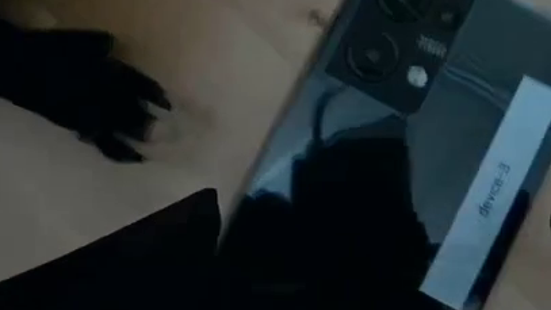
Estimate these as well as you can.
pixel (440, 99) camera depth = 0.13 m
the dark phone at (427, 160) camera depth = 0.13 m
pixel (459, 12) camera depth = 0.13 m
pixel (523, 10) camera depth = 0.13 m
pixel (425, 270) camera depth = 0.13 m
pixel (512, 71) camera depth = 0.13 m
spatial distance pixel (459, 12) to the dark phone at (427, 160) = 0.05 m
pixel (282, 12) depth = 0.14 m
